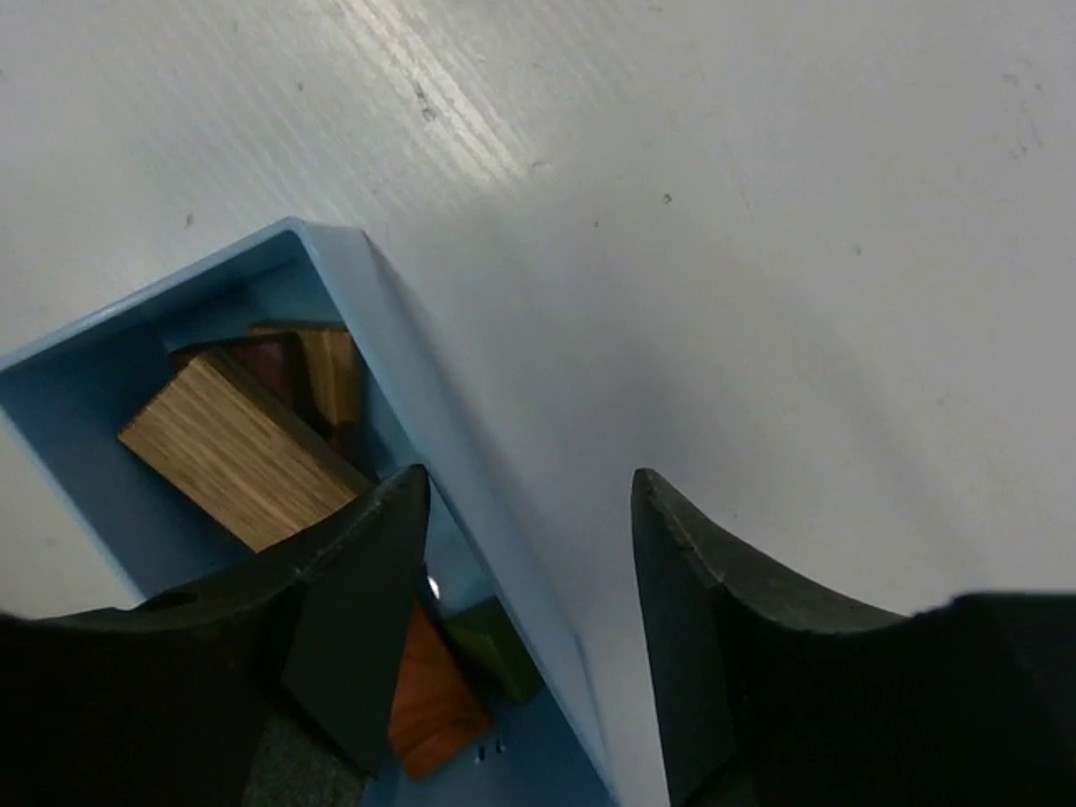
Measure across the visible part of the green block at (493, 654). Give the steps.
Real size ≈ 3.5 cm
Opposite edges: (468, 609), (520, 701)
Size in pixels = √((520 - 468)² + (701 - 609)²) = 106 px
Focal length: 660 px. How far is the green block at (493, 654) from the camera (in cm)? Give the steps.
Distance = focal length · real size / size in pixels = 660 · 3.5 / 106 = 21.8 cm
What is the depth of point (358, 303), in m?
0.153
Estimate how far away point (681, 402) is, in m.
0.220
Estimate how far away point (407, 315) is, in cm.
20.5
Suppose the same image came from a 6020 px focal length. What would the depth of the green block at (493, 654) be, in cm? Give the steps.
Distance = focal length · real size / size in pixels = 6020 · 3.5 / 106 = 198.8 cm
